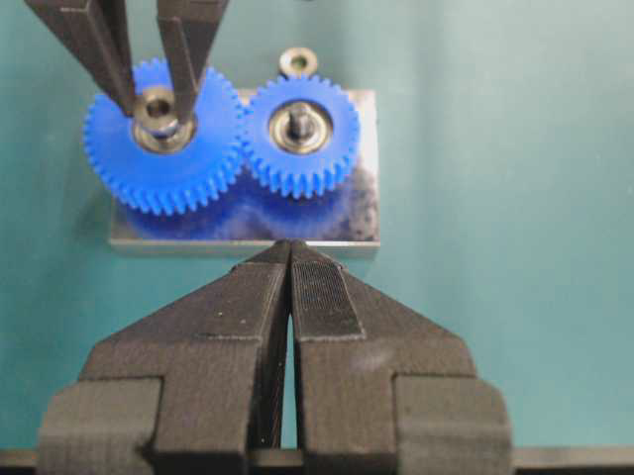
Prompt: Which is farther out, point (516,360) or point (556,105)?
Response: point (556,105)

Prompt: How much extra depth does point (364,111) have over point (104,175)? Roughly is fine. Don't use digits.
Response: five centimetres

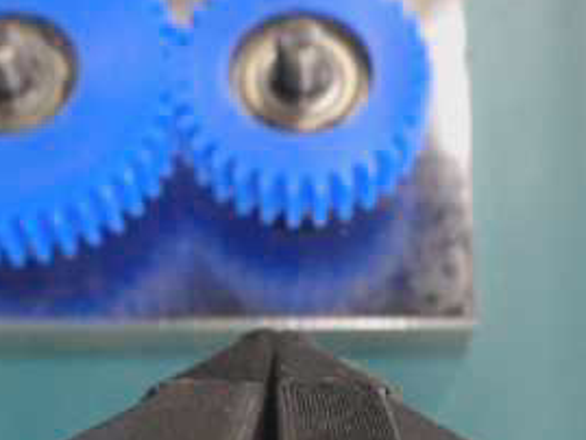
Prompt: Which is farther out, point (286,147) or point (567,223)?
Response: point (567,223)

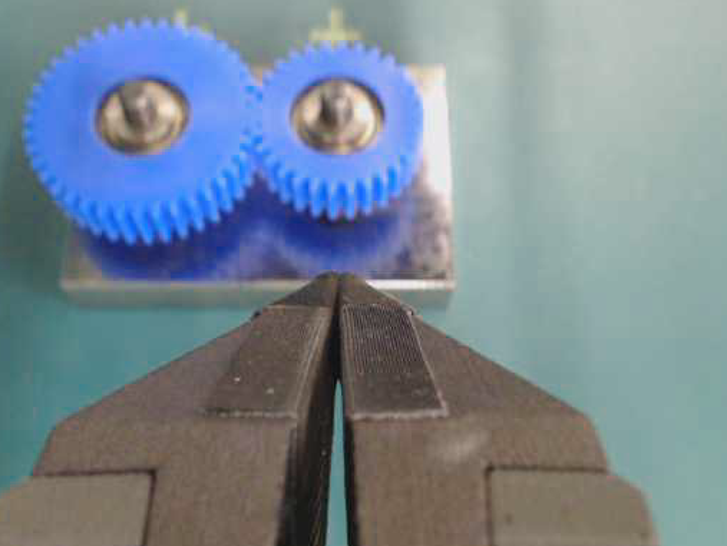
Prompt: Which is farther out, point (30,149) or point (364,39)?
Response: point (364,39)

